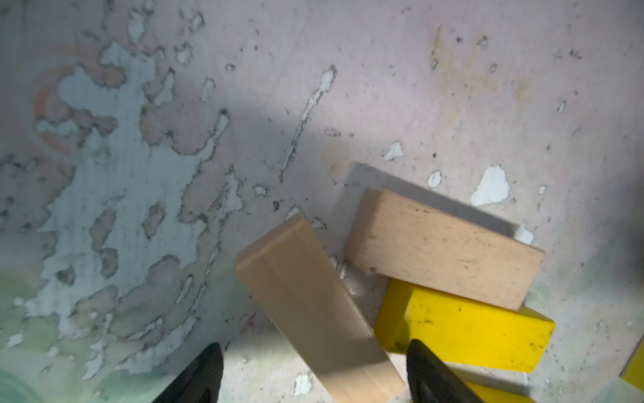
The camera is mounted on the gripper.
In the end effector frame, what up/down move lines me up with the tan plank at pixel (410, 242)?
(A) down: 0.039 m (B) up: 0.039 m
B
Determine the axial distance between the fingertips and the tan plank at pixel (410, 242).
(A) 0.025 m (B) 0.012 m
B
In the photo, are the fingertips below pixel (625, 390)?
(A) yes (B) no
B
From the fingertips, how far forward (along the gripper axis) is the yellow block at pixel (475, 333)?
0.008 m
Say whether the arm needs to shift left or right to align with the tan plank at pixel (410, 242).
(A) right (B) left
A
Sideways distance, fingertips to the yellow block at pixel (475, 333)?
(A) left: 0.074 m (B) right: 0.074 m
B
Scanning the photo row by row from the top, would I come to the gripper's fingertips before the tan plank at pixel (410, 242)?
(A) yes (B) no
B
